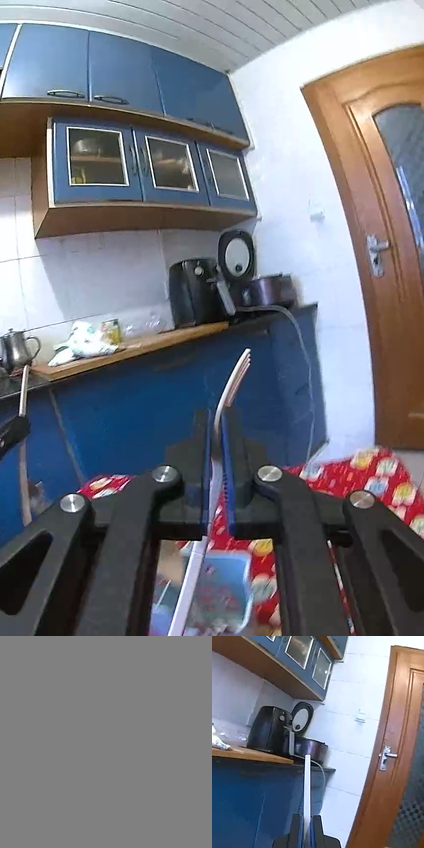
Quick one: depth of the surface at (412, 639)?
Approximately 4.8ft.

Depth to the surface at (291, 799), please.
3.5ft from the camera.

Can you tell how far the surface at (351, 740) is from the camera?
5.0ft or so.

